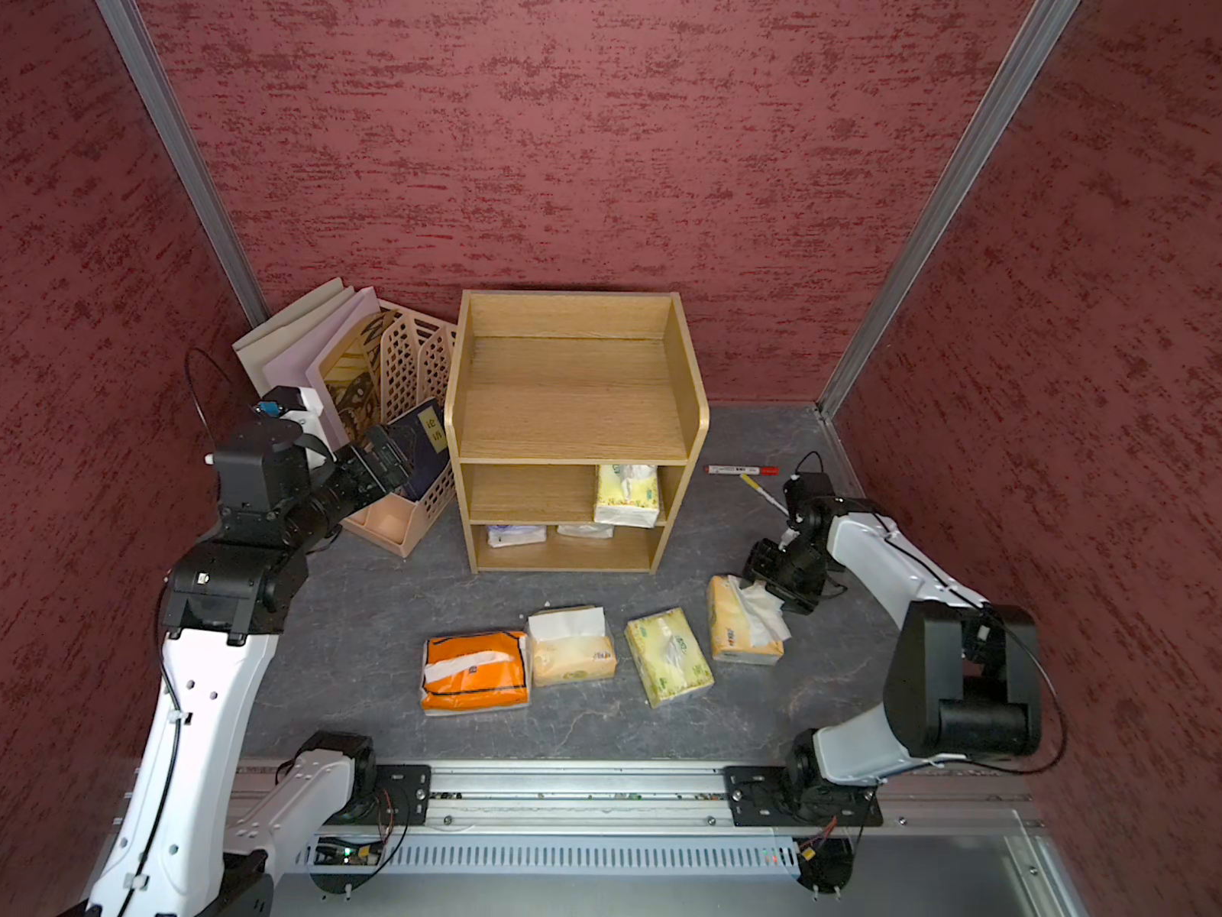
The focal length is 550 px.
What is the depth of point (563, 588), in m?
0.957
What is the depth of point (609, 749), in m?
0.799
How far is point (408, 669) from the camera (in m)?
0.868
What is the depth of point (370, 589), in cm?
95.0
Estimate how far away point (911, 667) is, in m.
0.473
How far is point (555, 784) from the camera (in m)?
0.781
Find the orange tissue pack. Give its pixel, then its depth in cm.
(482, 670), 79.0 cm
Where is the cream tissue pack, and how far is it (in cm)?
(573, 645), 83.8 cm
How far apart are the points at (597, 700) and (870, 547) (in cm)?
46.0
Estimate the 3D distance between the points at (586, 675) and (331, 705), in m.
0.388
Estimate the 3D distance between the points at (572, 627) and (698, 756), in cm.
25.0
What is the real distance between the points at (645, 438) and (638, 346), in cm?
19.2
